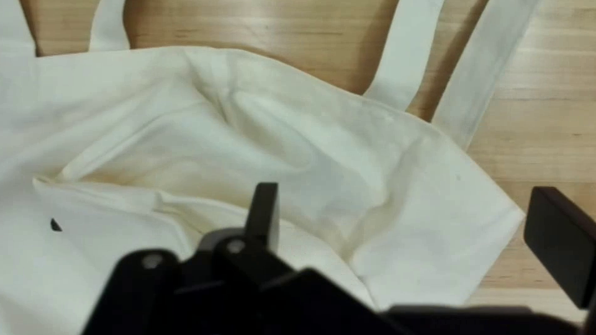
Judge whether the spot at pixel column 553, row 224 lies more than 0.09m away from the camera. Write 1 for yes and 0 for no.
1
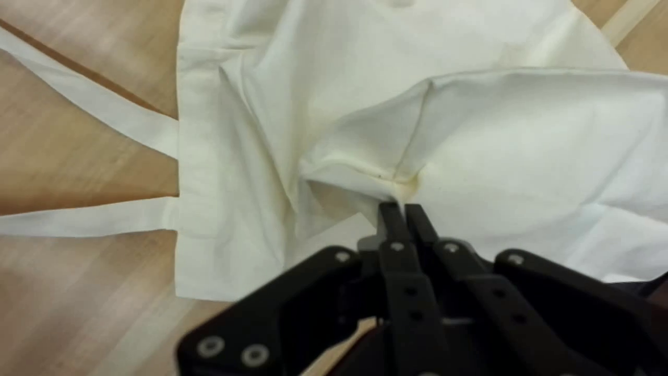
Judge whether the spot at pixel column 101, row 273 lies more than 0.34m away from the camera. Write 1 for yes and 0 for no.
0
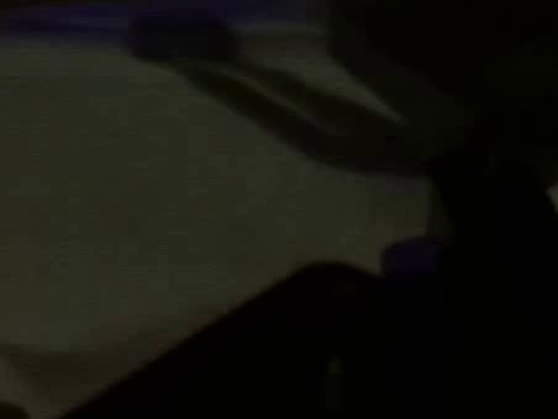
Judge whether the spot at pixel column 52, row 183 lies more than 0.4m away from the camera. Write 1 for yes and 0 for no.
0
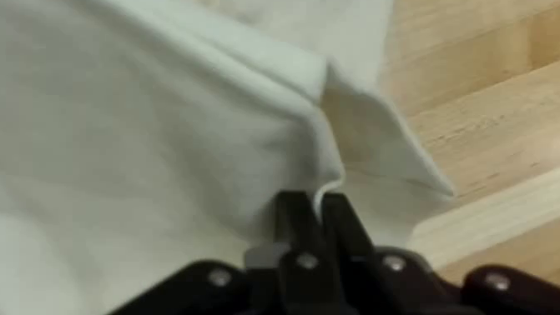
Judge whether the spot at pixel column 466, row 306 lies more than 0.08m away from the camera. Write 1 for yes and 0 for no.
1
